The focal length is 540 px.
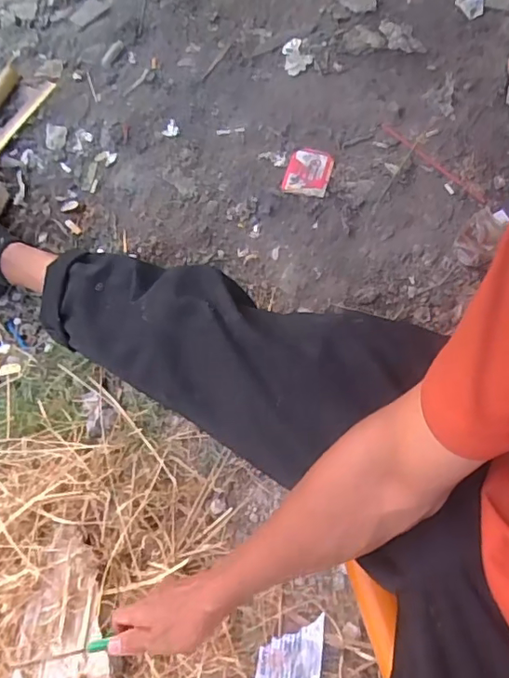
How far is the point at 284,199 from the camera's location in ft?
2.965

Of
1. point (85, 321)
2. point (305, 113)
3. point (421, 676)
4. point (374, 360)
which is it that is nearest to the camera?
point (421, 676)

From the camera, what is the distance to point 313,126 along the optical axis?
969mm

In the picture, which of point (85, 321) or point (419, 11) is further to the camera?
point (419, 11)

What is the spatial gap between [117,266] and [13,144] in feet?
1.666

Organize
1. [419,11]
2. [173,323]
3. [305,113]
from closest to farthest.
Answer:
1. [173,323]
2. [305,113]
3. [419,11]

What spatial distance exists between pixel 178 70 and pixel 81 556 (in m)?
0.912

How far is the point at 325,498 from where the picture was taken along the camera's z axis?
1.354 feet

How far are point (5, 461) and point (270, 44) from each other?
3.100ft

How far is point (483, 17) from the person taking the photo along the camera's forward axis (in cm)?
106.3

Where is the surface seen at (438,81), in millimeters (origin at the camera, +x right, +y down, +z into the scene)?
(356, -498, 997)

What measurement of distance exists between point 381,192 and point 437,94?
0.255 meters

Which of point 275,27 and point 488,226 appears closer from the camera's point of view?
point 488,226

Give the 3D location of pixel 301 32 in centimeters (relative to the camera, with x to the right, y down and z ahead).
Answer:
(10.2, -65.5, 111.9)

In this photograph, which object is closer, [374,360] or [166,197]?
[374,360]

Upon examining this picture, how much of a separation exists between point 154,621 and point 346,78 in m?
0.951

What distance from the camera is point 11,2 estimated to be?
129.2 centimetres

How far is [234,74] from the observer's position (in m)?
1.069

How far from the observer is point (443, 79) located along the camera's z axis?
1001 millimetres

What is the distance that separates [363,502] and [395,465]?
4.8 centimetres

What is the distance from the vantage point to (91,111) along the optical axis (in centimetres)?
105.7

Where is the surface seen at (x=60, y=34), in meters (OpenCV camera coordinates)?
(-0.437, -0.690, 1.229)

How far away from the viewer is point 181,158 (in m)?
0.966
